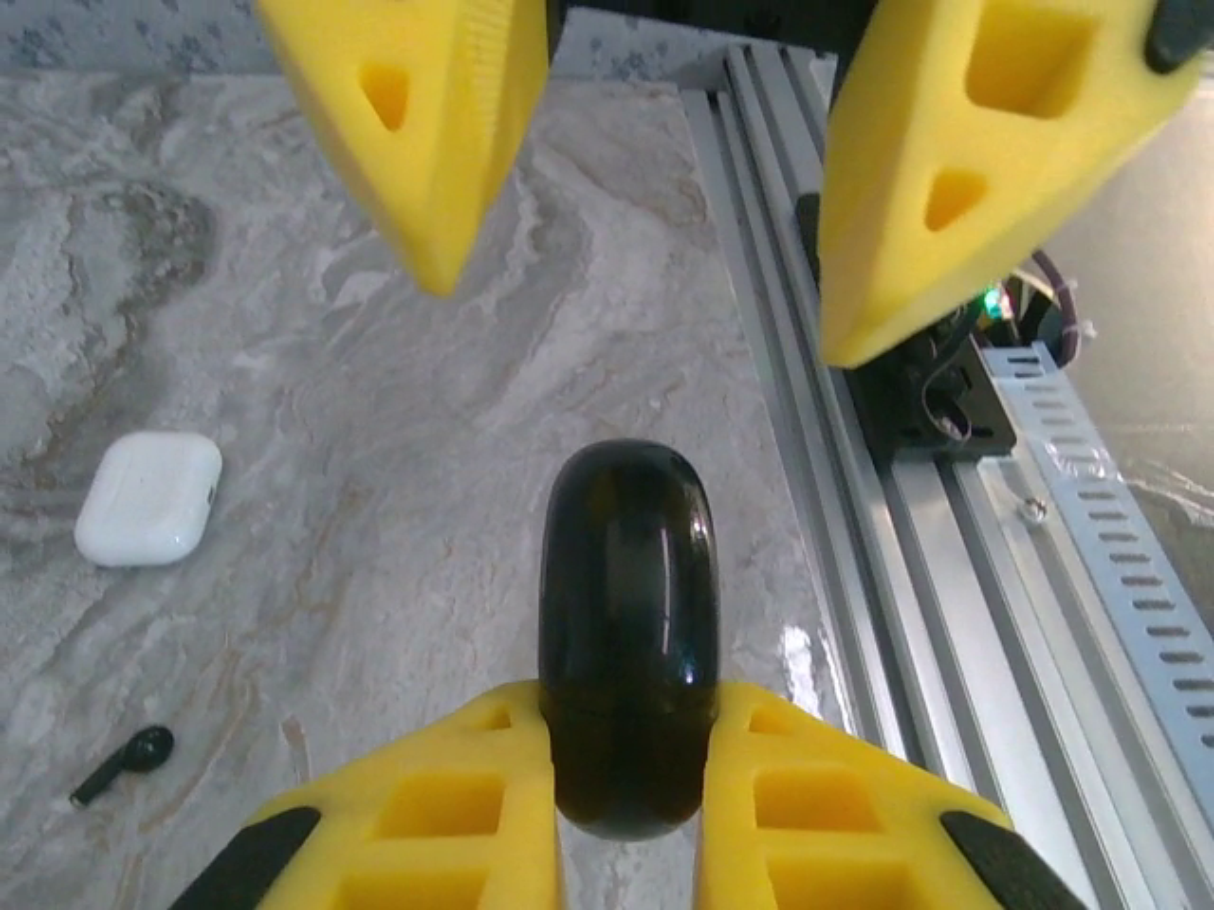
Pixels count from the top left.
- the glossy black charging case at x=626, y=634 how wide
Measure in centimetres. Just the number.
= 1.8
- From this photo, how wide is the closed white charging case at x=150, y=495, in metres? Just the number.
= 0.045
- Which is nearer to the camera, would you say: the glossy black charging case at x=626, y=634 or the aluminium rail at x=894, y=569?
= glossy black charging case
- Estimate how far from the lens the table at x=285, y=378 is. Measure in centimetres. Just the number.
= 35.0
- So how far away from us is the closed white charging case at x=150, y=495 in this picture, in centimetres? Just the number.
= 28.8
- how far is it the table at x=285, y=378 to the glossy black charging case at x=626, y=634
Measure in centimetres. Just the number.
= 32.1
